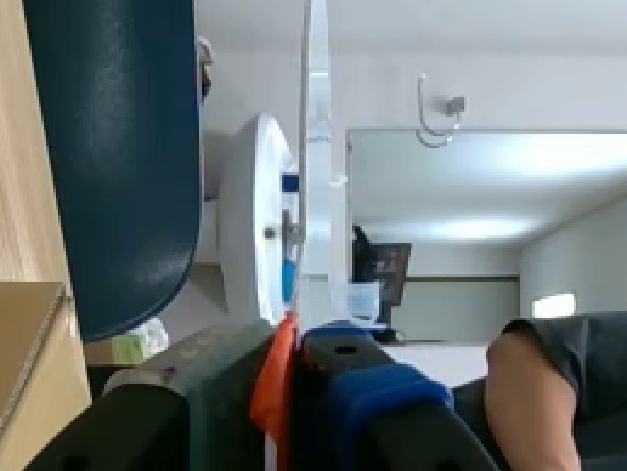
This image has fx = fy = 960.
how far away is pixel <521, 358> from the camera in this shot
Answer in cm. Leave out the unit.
102.5
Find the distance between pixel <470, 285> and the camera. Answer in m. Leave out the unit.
3.545
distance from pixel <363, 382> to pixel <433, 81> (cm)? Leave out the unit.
275.5
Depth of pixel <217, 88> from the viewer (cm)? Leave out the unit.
284.7
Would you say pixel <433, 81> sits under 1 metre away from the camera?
no
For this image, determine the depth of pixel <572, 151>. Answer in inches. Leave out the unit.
110.7
